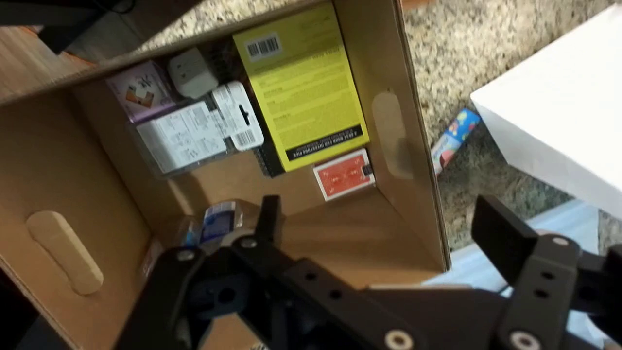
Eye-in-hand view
How much distance separates the camera from the yellow book at (x=304, y=87)?
Answer:
Estimated at 50.4 cm.
Find the distance between the point at (x=160, y=182) and the camera.
Answer:
It's roughly 56.7 cm from the lens.
How far is the blister package at (x=181, y=138) from me, looking through this camera?
Answer:
The depth is 52.1 cm.
Say which is more distant from the camera: the point at (x=41, y=268) or the bluish bottle label at (x=219, y=220).
Answer:
That would be the bluish bottle label at (x=219, y=220).
